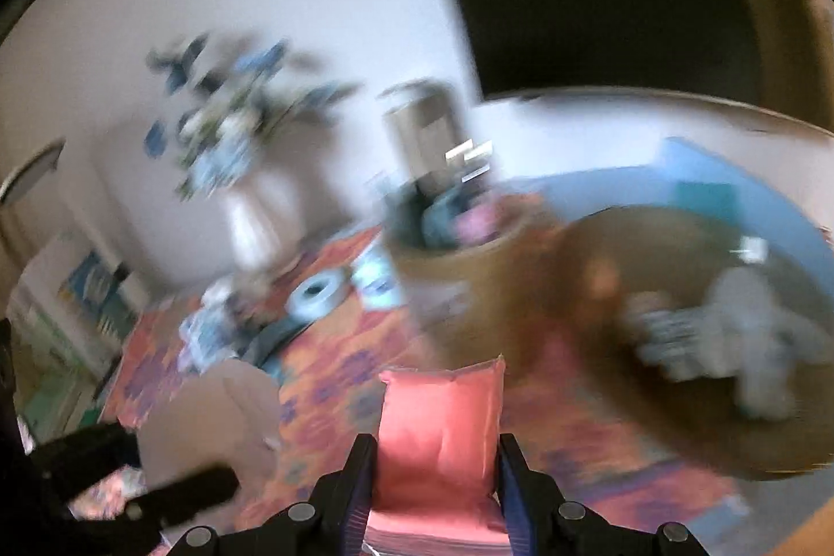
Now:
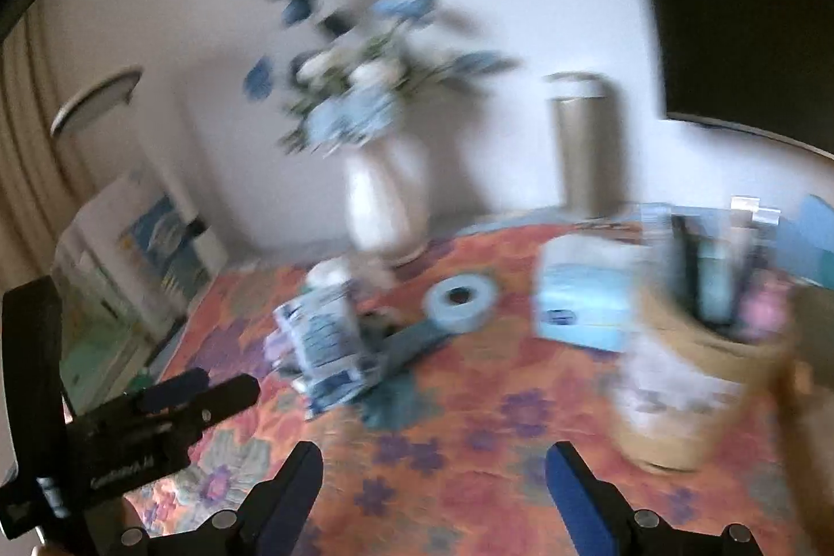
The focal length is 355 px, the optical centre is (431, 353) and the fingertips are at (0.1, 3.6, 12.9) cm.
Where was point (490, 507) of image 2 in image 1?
[330, 438]
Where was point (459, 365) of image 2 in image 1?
[312, 343]
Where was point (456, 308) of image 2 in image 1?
[311, 300]
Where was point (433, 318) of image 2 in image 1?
[293, 312]
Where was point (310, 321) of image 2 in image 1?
[201, 327]
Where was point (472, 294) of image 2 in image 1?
[323, 287]
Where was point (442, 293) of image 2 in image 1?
[302, 291]
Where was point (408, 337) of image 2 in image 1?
[273, 330]
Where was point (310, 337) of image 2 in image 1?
[201, 339]
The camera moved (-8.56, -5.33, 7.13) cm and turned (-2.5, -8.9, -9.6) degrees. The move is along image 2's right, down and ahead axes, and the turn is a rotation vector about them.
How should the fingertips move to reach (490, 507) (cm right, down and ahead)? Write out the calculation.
Match in image 1: (330, 438)
Lens distortion: too large to triangulate
Depth by eye: about 21.0 cm
Right of the camera: about 3.8 cm
Down from the camera: about 9.9 cm
From the fingertips = (right, down, depth) - fingertips = (3.8, 9.9, 21.0) - (0.1, 3.6, 12.9) = (3.7, 6.3, 8.1) cm
Would the fingertips close on that exact spot? no
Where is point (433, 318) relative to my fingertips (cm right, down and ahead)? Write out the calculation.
Match in image 1: (293, 312)
Lens distortion: too large to triangulate
Depth by eye: about 32.7 cm
Right of the camera = (x - centre x) * depth / focal length = (433 - 431) * 32.7 / 355 = 0.2 cm
Down from the camera = (y - centre y) * depth / focal length = (318 - 353) * 32.7 / 355 = -3.2 cm
From the fingertips = (right, down, depth) - fingertips = (0.2, -3.2, 32.7) - (0.1, 3.6, 12.9) = (0.1, -6.8, 19.8) cm
Would the fingertips close on that exact spot? no
